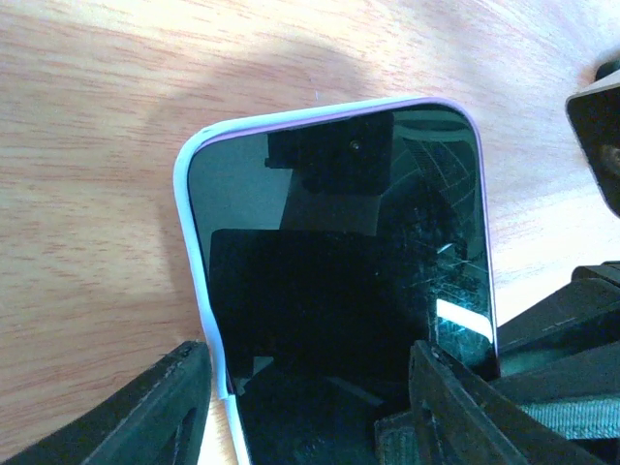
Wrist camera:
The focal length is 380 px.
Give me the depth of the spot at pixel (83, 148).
It's roughly 3.3 in from the lens.
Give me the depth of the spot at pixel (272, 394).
It's roughly 3.8 in from the lens.
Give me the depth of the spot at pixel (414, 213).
It's roughly 3.7 in from the lens.
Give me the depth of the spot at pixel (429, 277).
It's roughly 3.8 in from the lens.
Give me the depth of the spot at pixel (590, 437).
It's roughly 3.2 in from the lens.
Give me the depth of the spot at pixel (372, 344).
It's roughly 3.8 in from the lens.
